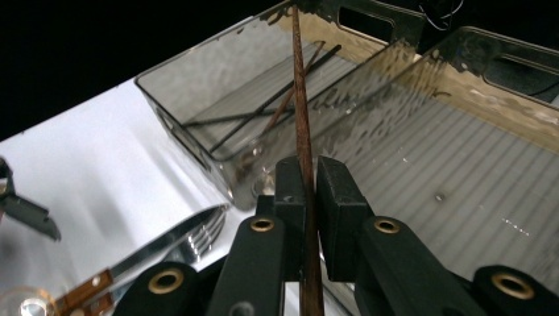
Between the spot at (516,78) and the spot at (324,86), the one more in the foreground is the spot at (324,86).
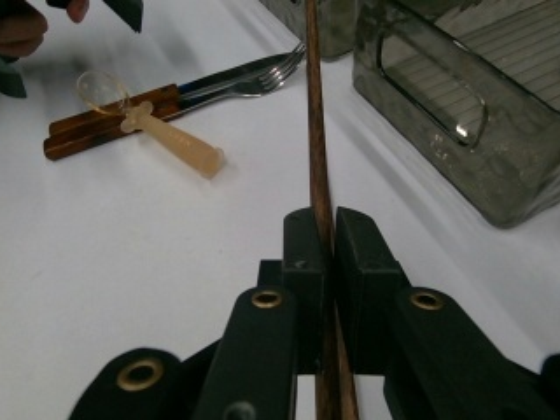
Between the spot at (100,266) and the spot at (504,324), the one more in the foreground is the spot at (504,324).
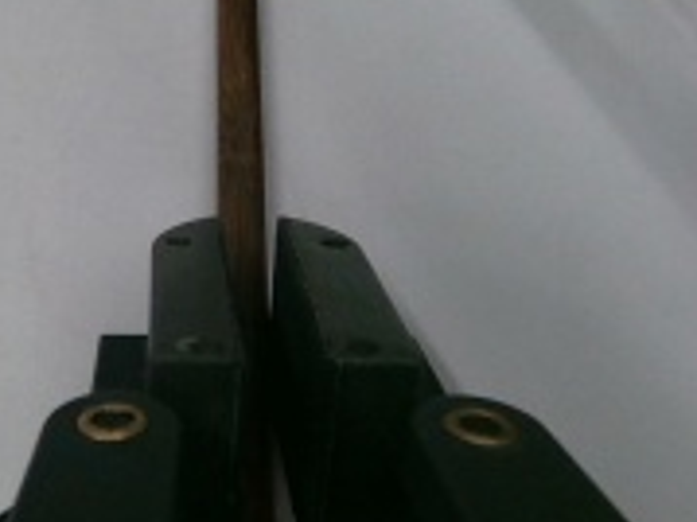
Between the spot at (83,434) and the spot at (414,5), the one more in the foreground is the spot at (83,434).
